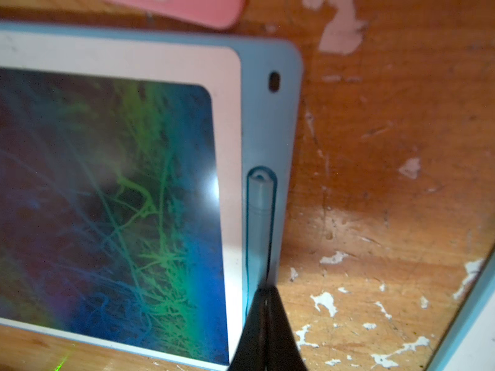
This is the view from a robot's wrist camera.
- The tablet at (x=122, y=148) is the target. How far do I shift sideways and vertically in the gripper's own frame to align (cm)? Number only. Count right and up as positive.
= [-5.1, 6.5]
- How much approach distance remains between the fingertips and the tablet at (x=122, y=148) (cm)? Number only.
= 0.7
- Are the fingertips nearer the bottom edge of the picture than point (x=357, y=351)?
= no
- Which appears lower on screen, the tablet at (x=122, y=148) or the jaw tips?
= the jaw tips
